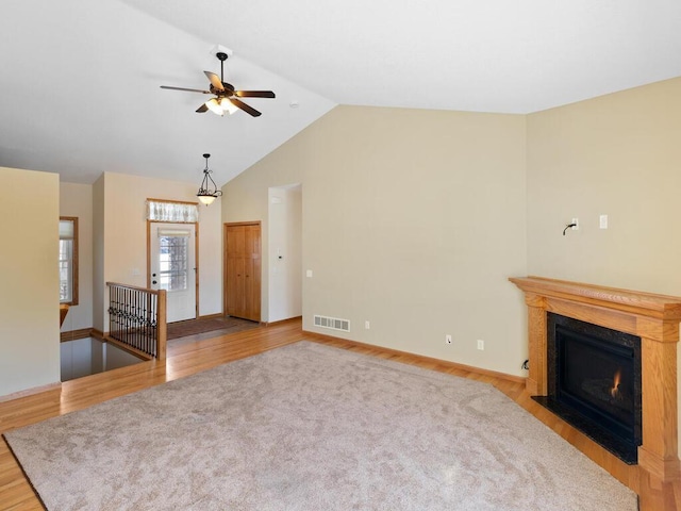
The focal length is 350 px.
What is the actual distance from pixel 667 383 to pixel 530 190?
7.20 ft

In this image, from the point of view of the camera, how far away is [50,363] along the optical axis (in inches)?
158

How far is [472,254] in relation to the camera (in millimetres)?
4379

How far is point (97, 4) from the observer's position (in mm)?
3115

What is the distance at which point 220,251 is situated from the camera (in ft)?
25.7

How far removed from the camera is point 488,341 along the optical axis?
4.29 meters

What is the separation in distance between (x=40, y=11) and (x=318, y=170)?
12.4ft

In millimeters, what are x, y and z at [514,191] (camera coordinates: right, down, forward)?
(2019, -747, 4078)

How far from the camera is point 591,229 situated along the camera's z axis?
3.35m

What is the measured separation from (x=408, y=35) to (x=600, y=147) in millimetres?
2063

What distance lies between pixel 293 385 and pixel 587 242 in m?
3.39

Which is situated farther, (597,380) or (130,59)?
(130,59)

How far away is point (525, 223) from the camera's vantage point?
4027 mm

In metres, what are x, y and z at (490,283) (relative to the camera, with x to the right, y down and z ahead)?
(1.82, 0.34, 4.27)

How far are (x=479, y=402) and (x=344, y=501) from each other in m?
1.95

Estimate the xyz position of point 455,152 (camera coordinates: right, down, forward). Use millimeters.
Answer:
(1471, -1308, 4477)

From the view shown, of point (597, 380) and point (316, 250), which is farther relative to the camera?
point (316, 250)

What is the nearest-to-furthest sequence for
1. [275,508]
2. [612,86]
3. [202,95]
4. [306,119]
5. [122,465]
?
1. [275,508]
2. [122,465]
3. [612,86]
4. [202,95]
5. [306,119]

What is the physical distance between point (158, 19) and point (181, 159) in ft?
9.97

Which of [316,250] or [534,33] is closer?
[534,33]

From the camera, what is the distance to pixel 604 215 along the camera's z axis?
3217mm

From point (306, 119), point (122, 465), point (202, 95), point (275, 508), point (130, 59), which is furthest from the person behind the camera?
point (306, 119)

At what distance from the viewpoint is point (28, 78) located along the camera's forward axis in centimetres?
372
